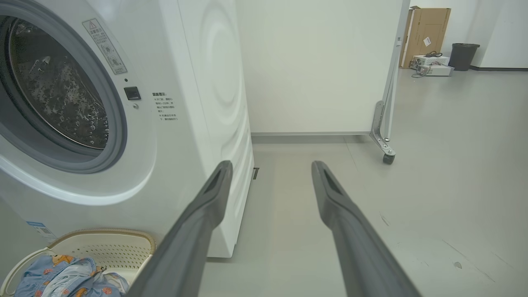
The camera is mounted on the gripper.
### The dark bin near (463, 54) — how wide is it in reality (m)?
Roughly 0.210 metres

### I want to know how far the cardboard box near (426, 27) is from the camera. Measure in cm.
Roughly 217.7 centimetres

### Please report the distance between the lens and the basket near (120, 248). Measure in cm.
Roughly 50.0 centimetres

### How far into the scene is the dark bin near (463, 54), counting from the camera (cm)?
Roughly 203.8 centimetres

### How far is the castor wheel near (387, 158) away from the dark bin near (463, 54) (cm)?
Roughly 228.4 centimetres

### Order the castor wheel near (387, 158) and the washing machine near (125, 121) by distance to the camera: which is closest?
The washing machine

